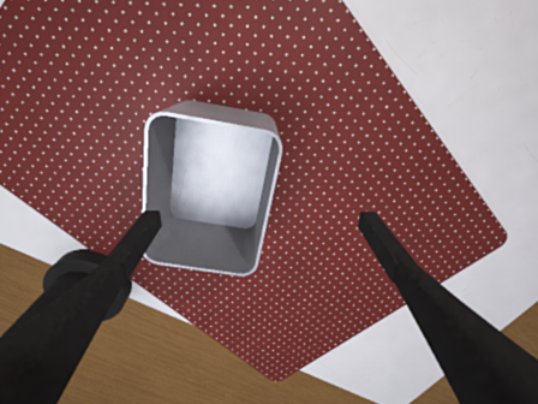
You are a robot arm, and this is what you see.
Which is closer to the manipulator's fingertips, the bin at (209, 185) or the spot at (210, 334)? bin at (209, 185)
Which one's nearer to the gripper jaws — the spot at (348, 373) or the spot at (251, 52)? spot at (251, 52)
